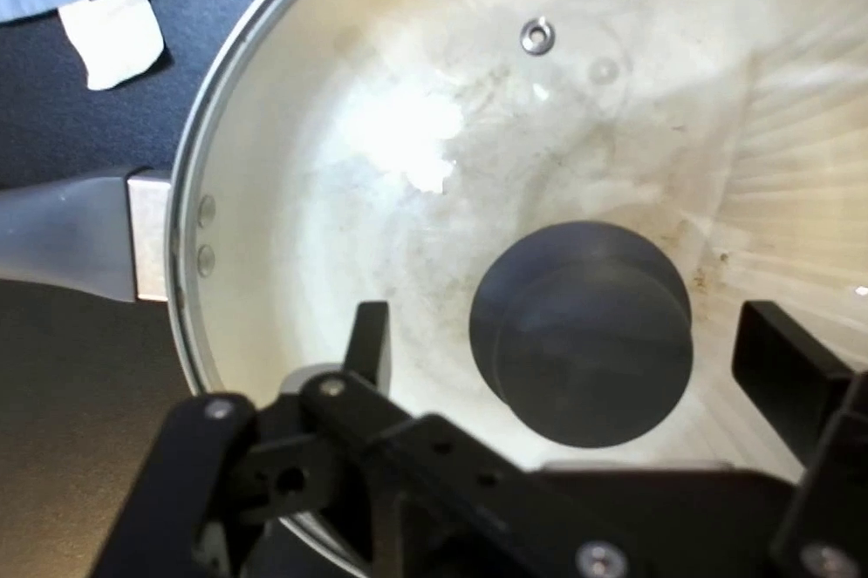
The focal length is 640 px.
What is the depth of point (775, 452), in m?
0.294
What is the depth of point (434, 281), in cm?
29.2
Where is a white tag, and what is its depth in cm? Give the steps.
Pixel: (112, 40)
Endpoints: (77, 51), (157, 20)
Apparent size = sqrt((157 - 77)^2 + (51 - 20)^2) = 86 px
Real size: about 3.6 cm
Depth = focal length * real size / apparent size = 640 * 3.6 / 86 = 26.8 cm
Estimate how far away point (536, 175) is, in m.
0.278
